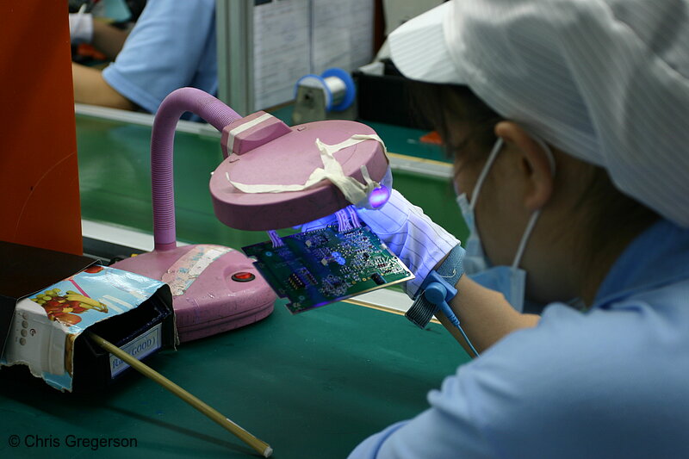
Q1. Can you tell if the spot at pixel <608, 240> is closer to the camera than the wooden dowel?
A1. yes

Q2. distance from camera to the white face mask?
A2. Its depth is about 1.100 metres.

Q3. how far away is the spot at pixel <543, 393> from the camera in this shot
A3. The spot at pixel <543, 393> sits about 0.953 metres away.

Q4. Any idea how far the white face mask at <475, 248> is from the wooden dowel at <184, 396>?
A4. Around 0.406 metres, point to point.

